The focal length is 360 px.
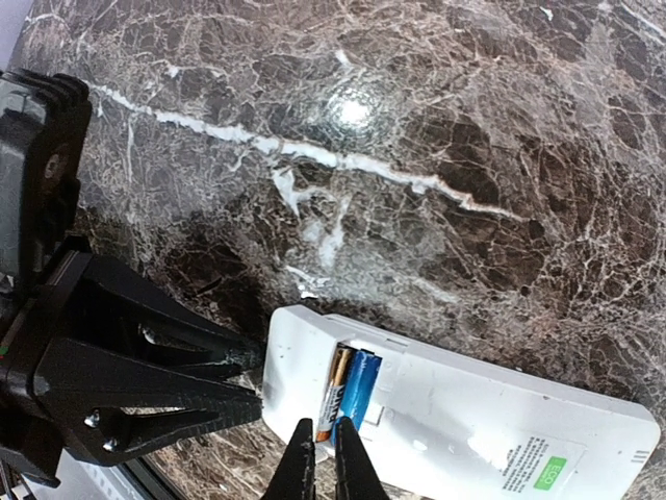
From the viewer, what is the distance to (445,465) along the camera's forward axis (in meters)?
0.102

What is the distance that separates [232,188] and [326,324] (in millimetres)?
71

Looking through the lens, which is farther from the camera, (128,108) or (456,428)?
(128,108)

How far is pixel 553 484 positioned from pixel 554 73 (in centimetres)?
14.2

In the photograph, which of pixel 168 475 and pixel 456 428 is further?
pixel 168 475

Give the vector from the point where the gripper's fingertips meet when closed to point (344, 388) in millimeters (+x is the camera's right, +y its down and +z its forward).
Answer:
(7, -5, 24)

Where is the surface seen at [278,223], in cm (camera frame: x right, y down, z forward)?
(-1.8, -1.1, 14.0)

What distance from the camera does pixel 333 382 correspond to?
11.5 centimetres

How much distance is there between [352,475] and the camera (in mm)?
64

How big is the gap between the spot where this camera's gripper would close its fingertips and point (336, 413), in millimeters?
26

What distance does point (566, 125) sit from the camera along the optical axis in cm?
9.5

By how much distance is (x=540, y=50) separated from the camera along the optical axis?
3.74 inches

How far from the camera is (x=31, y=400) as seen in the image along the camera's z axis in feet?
0.254

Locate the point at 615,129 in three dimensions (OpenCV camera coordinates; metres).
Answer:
(0.099, -0.041, 0.088)

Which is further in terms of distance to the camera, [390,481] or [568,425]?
[390,481]

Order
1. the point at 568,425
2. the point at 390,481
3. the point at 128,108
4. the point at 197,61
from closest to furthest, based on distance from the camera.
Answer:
the point at 568,425, the point at 390,481, the point at 197,61, the point at 128,108

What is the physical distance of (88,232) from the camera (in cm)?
19.7

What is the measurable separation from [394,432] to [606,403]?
7.5 centimetres

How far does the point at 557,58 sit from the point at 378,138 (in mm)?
73

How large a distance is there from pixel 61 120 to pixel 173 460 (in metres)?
0.204

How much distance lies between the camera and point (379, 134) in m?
0.121

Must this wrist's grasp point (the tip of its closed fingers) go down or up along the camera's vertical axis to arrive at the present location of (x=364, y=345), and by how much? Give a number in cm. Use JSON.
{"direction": "up", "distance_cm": 2.1}

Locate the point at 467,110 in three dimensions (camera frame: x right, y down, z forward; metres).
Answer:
(0.049, -0.048, 0.108)

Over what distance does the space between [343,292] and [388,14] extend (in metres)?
0.109

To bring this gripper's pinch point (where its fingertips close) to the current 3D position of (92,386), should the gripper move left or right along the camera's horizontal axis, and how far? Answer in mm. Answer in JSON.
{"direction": "left", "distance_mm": 72}

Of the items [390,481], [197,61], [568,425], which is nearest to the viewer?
[568,425]

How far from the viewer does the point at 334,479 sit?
140mm
